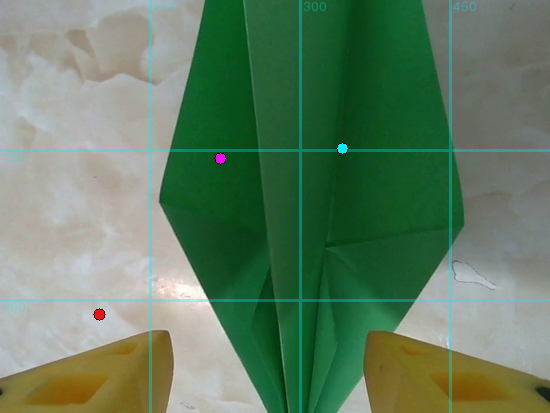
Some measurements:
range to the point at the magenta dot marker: 108 millimetres.
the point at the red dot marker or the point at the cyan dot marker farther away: The point at the red dot marker.
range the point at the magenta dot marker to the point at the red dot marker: 113 millimetres.
